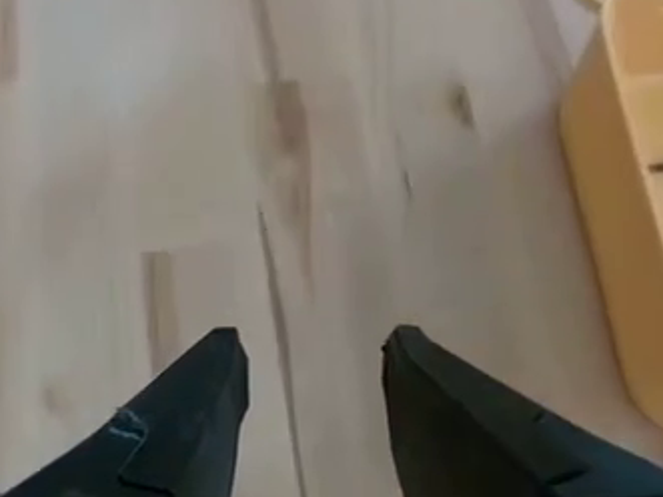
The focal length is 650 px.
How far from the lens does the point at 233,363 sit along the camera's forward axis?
0.091m

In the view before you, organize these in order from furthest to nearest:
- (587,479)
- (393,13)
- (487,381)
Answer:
(393,13) → (487,381) → (587,479)

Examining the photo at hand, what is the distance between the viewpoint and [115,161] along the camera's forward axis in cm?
24.0

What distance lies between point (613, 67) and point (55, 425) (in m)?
0.206

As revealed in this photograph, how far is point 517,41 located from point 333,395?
16.0cm

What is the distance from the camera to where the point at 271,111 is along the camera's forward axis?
0.252m

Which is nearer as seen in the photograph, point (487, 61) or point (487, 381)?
point (487, 381)

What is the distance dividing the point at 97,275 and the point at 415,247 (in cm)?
11.4

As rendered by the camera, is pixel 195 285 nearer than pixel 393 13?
Yes

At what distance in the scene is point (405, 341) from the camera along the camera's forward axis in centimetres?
10.2

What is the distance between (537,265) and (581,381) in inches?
1.64

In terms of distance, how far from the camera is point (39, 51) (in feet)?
0.831

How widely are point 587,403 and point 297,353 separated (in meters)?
0.097

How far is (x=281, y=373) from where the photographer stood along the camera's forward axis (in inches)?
8.63

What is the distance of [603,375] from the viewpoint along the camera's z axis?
22.8 centimetres

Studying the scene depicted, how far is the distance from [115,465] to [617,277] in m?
0.192

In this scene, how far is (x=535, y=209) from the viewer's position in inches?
9.71

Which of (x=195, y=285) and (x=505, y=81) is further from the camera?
(x=505, y=81)

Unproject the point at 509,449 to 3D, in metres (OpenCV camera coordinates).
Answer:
(0.018, 0.021, 0.069)

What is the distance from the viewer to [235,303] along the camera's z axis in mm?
226

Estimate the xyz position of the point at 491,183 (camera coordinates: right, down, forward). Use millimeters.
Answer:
(58, -24, 249)

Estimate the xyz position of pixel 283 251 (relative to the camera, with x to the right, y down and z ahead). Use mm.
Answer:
(-18, 1, 234)

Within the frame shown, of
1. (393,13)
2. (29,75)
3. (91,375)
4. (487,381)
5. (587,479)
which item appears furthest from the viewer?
(393,13)
